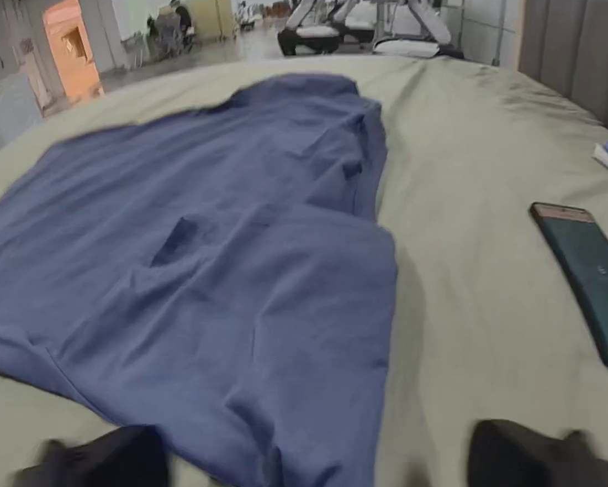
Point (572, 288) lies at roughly 0.17m from the camera.
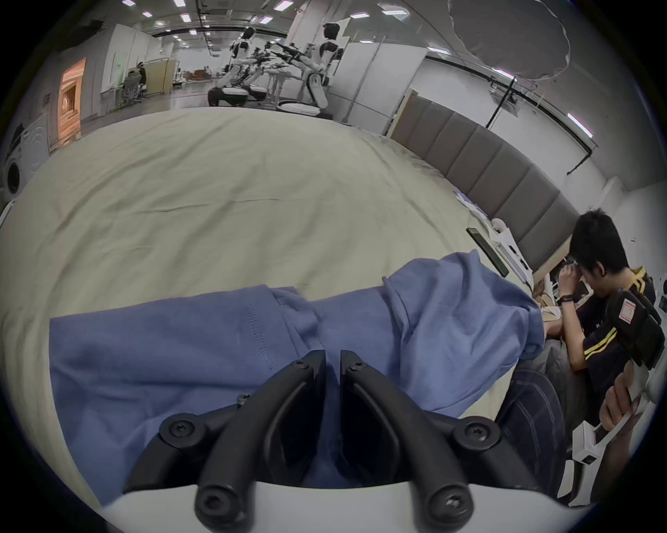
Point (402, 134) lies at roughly 0.98m from the camera.
